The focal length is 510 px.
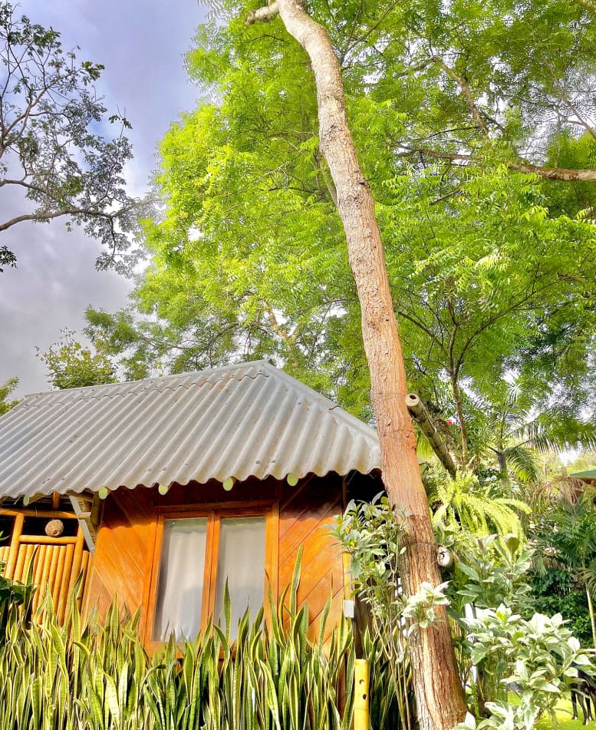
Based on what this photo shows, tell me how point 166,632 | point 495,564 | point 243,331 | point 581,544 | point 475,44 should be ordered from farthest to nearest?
point 243,331, point 475,44, point 581,544, point 166,632, point 495,564

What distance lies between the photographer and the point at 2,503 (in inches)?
239

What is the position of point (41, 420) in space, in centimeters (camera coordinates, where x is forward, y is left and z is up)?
(786, 398, -86)

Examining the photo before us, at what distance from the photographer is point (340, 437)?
5037 millimetres

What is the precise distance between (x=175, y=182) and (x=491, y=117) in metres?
6.23

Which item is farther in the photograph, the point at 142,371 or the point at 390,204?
the point at 142,371

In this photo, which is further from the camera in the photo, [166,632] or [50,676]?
[166,632]

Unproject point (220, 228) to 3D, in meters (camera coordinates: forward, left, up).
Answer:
(8.84, 1.35, 2.38)

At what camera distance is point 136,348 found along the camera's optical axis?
1685 cm

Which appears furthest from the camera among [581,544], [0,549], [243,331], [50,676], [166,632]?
[243,331]

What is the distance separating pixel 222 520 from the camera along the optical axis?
16.8ft

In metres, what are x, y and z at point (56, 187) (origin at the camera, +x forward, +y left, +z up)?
(15.76, 7.51, 5.51)

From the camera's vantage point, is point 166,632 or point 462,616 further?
point 166,632

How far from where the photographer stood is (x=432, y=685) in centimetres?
255

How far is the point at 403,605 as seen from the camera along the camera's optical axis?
278 cm

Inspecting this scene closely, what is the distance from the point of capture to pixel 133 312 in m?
18.0

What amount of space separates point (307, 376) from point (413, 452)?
28.2ft

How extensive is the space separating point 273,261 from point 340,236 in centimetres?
113

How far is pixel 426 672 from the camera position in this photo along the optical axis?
8.46 feet

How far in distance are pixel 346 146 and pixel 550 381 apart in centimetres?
899

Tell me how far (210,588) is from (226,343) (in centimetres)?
1085

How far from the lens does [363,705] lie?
3148 mm

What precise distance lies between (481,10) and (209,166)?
527 cm
